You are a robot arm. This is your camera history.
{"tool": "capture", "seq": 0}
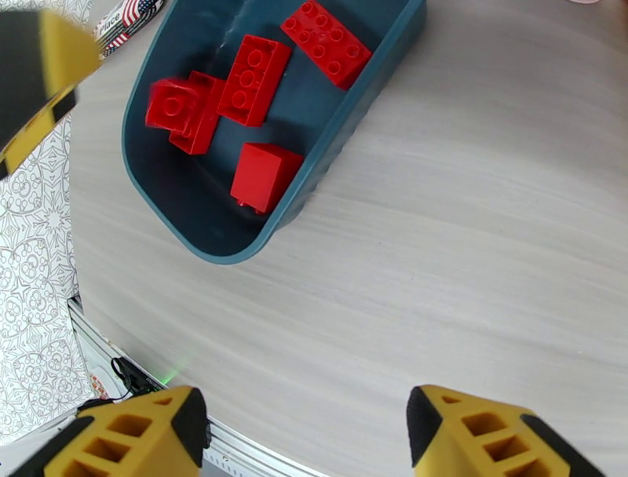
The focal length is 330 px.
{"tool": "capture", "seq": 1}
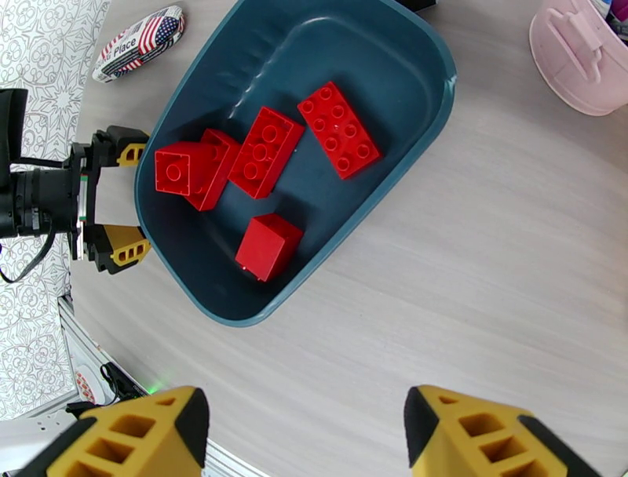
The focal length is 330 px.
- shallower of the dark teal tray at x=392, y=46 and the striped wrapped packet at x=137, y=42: The dark teal tray.
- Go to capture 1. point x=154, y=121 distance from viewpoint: 311 millimetres.
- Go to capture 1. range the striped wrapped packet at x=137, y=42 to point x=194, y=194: 190 millimetres.
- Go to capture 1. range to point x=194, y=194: 268 millimetres.
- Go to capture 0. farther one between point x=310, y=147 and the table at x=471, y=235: Point x=310, y=147.
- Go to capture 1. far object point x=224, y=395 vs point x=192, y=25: Point x=224, y=395.
